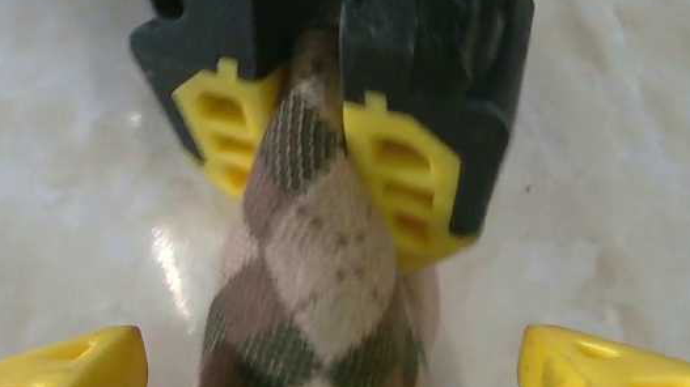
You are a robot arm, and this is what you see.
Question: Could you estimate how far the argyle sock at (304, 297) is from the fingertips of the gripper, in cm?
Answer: 1.4

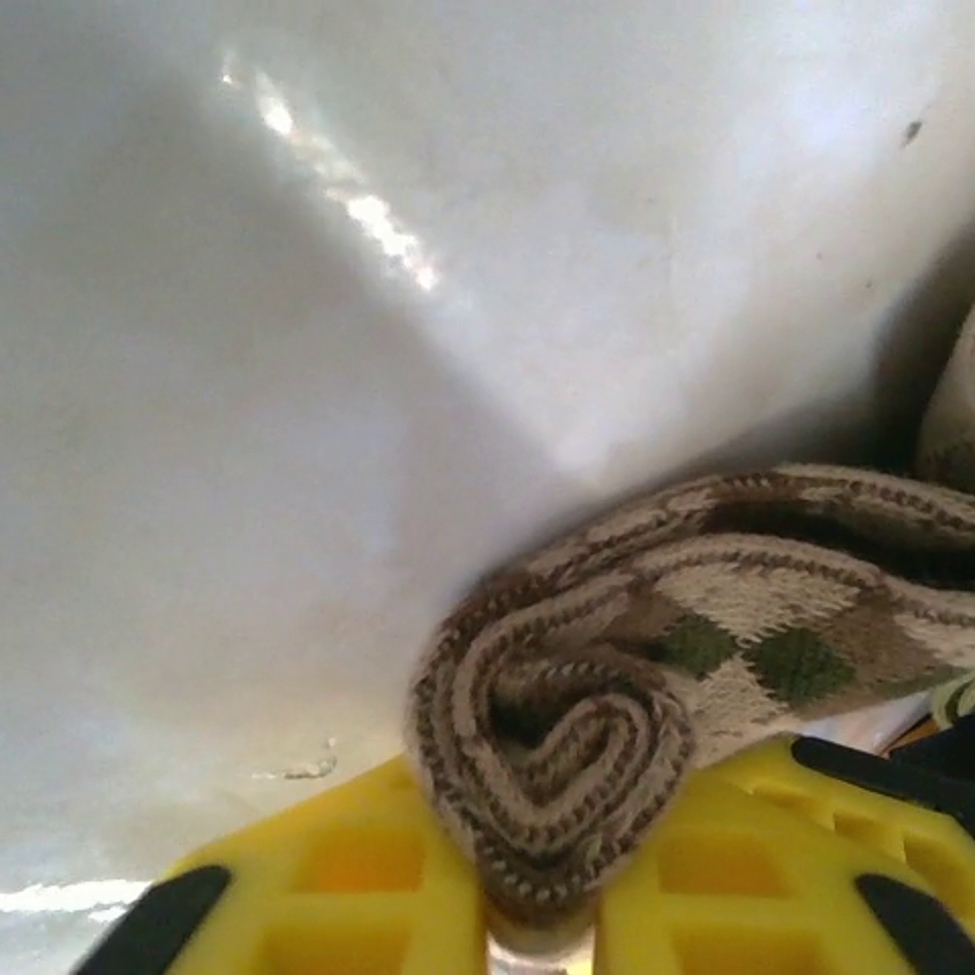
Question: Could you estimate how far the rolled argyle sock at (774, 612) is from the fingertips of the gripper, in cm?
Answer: 3.5

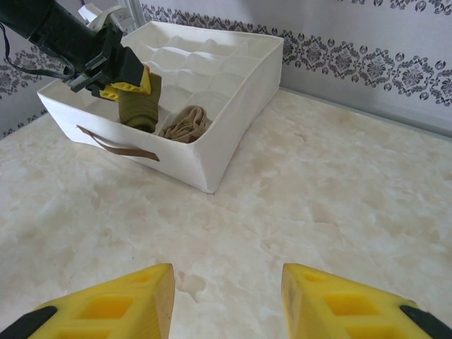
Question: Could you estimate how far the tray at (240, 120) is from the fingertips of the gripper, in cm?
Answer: 37.0

